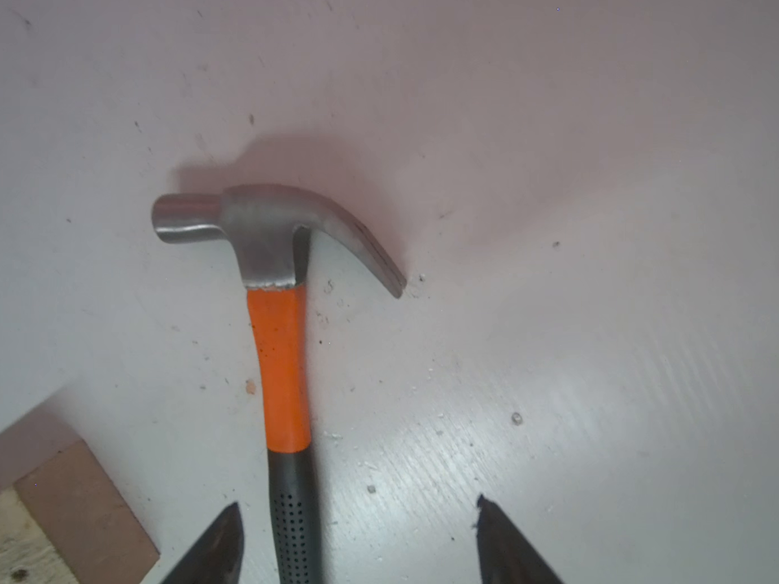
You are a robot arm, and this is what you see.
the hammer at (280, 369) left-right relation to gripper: left
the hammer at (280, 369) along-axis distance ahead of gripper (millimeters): 81
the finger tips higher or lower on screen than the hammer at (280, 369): lower
